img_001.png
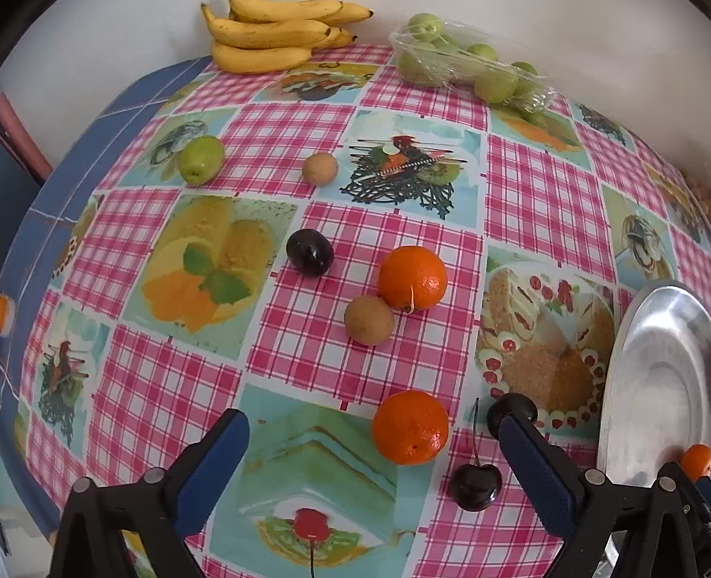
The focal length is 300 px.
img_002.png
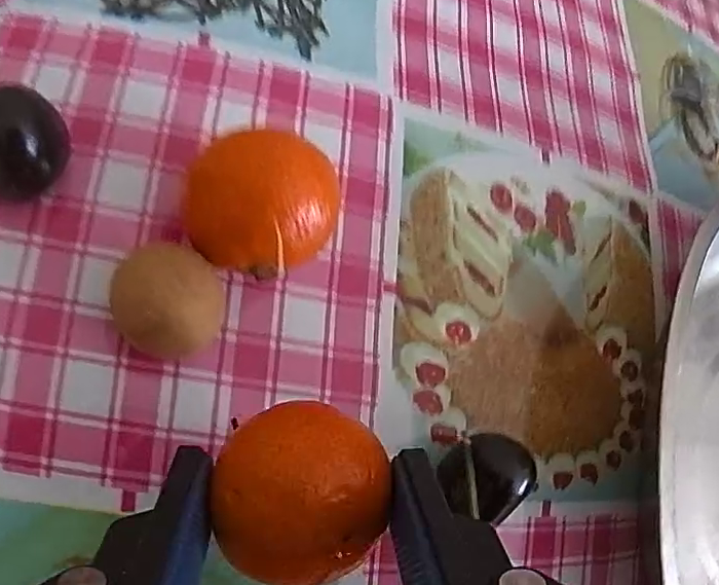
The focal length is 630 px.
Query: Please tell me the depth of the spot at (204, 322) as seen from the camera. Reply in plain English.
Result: Relative to the camera, the spot at (204, 322) sits at a depth of 13.2 centimeters.
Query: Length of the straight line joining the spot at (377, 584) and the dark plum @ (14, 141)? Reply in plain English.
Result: The distance of the spot at (377, 584) from the dark plum @ (14, 141) is about 13.8 centimeters.
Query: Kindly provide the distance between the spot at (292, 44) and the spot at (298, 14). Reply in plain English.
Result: Measured in 3D, the distance from the spot at (292, 44) to the spot at (298, 14) is 1.3 centimeters.
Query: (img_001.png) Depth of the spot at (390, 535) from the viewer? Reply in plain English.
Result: Looking through the camera, the spot at (390, 535) is about 11.8 centimeters away.
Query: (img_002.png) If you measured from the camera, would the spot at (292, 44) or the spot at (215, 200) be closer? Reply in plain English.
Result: Comparing the spot at (292, 44) and the spot at (215, 200), the smaller distance from the camera belongs to the spot at (215, 200).
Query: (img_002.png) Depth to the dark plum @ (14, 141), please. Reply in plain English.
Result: The distance between the lens and the dark plum @ (14, 141) is 11.9 centimeters.
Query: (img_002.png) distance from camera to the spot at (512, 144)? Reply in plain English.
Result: The distance from the camera to the spot at (512, 144) comes out to 20.7 centimeters.
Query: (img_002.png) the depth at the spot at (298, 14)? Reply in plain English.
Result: By my estimate, the spot at (298, 14) is 18.5 centimeters from the camera.
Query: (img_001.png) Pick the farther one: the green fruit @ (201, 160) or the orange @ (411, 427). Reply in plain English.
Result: Looking at the green fruit @ (201, 160) and the orange @ (411, 427), the one further back is the green fruit.
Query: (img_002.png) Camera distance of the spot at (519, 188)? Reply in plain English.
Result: The scene depth at the spot at (519, 188) is 20.3 centimeters.
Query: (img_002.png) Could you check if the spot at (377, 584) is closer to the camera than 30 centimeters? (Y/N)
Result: Y
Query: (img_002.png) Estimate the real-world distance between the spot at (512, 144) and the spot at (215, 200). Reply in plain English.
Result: From the spot at (512, 144) to the spot at (215, 200) it is 11.7 centimeters.
